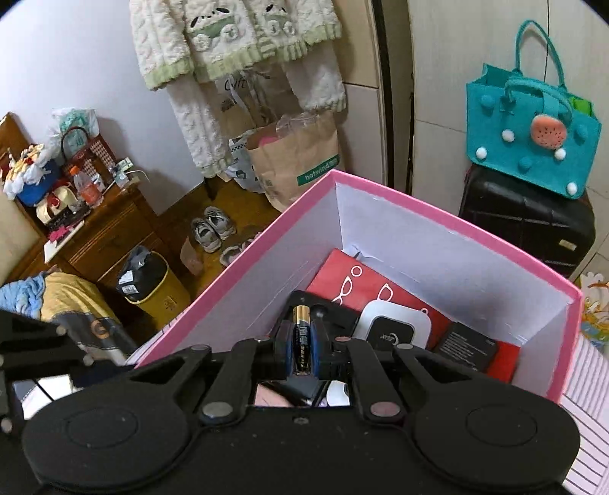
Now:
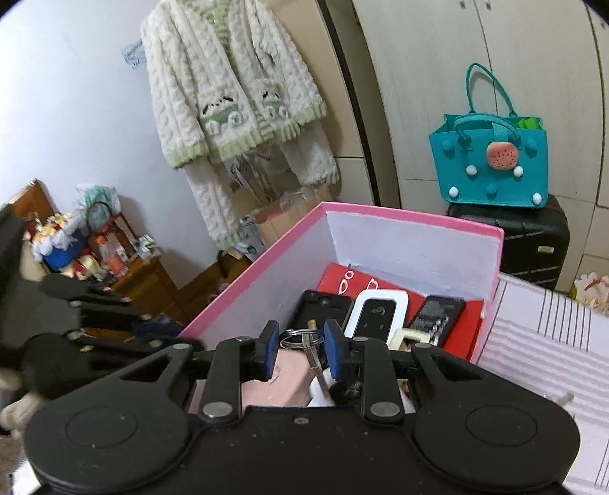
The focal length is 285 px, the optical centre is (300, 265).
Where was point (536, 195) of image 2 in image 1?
[571, 185]
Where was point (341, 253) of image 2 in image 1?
[348, 237]
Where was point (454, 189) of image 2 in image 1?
[482, 150]
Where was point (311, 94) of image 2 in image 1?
[325, 11]
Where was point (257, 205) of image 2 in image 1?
[251, 125]
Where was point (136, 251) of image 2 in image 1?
[114, 177]
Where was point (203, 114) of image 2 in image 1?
[190, 27]
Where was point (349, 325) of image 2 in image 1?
hidden
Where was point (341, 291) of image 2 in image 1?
[343, 294]
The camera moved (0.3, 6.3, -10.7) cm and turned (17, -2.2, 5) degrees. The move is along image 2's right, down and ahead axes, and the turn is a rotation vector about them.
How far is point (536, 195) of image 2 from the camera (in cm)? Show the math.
In image 1: (571, 185)
Lens distortion: too large to triangulate
Depth by eye ~ 49.3 cm
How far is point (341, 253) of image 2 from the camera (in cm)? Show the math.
In image 1: (348, 237)
Lens distortion: small
With the camera's turn undone = (348, 237) rotated by (-17, 2.2, -5) degrees = (361, 318)
Shift in y = 318 - 253 = 65 px
Pixels from centre = 318 - 265 = 53 px
Depth = (focal length * move down - pixels from centre * move ahead) / shift = (285 * 6.3 - 53 * (-10.7)) / 65 = (1795.5 - (-567.1)) / 65 = 2362.6 / 65 = 36.3 cm
